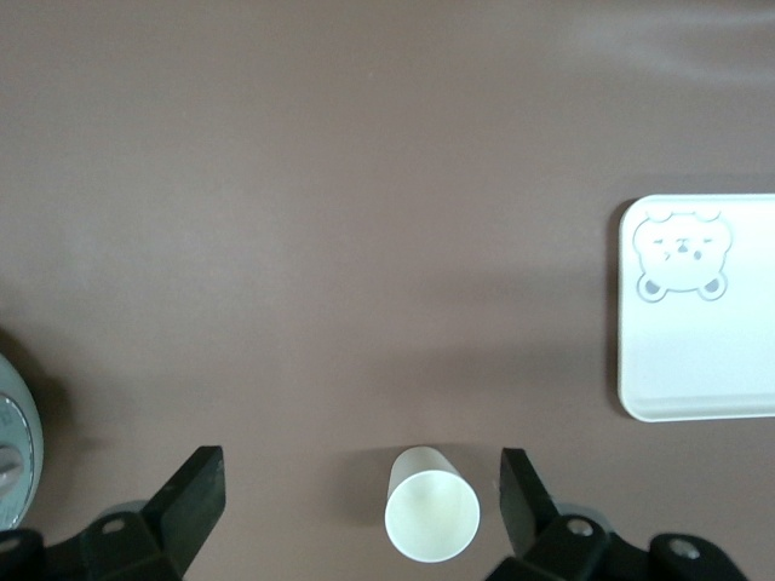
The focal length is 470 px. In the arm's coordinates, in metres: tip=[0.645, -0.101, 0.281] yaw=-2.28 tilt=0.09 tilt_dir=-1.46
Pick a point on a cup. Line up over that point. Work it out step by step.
Cup: at (415, 521)
Where the gripper would land: (363, 353)
Offset right in the picture ≈ 0.043 m
Offset up in the picture ≈ -0.144 m
Picture right, in the arm's axes = (cos(yaw), sin(yaw)) = (cos(-2.28), sin(-2.28)) = (-0.651, -0.759)
Picture up, in the arm's axes = (-sin(yaw), cos(yaw)) = (0.759, -0.651)
Move = offset right * picture right + offset up * picture up = 0.043 * (-0.651, -0.759) + (-0.144) * (0.759, -0.651) = (-0.137, 0.061) m
Target = tip + move = (0.645, -0.101) + (-0.137, 0.061) = (0.508, -0.040) m
Distance to move = sqrt((-0.137)^2 + 0.061^2) = 0.150 m
Lined up before moving (within 0.02 m)? 0.150 >= 0.02, so no
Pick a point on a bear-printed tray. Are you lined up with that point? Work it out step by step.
Bear-printed tray: at (695, 253)
Where the gripper would land: (363, 353)
Offset right in the picture ≈ 0.331 m
Offset up in the picture ≈ 0.090 m
Picture right, in the arm's axes = (cos(yaw), sin(yaw)) = (cos(-2.28), sin(-2.28)) = (-0.651, -0.759)
Picture up, in the arm's axes = (-sin(yaw), cos(yaw)) = (0.759, -0.651)
Move = offset right * picture right + offset up * picture up = 0.331 * (-0.651, -0.759) + 0.090 * (0.759, -0.651) = (-0.147, -0.310) m
Target = tip + move = (0.645, -0.101) + (-0.147, -0.310) = (0.498, -0.411) m
Distance to move = sqrt((-0.147)^2 + (-0.310)^2) = 0.343 m
Lined up (within 0.02 m)? 0.343 >= 0.02, so no
